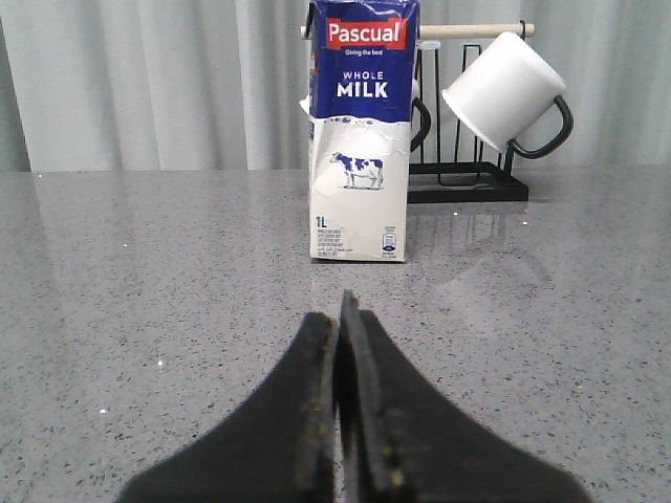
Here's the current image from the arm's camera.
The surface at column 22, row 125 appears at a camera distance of 68.4 cm.
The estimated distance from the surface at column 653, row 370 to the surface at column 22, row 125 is 73.9 cm.
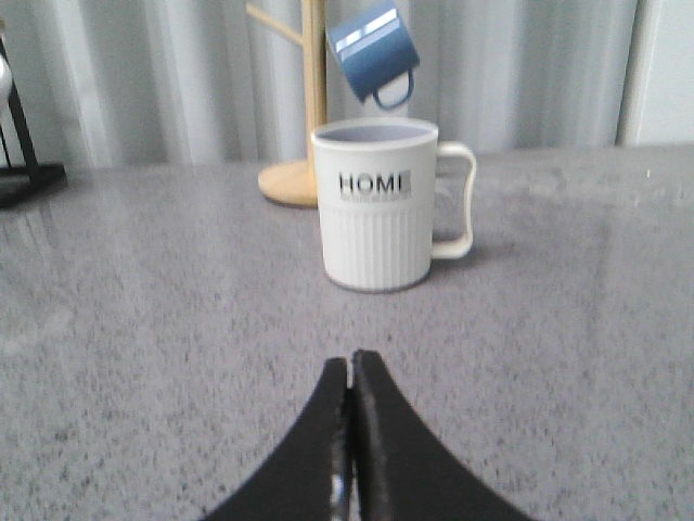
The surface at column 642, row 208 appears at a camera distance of 47.0 cm.
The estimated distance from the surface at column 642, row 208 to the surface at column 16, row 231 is 55.8 cm.
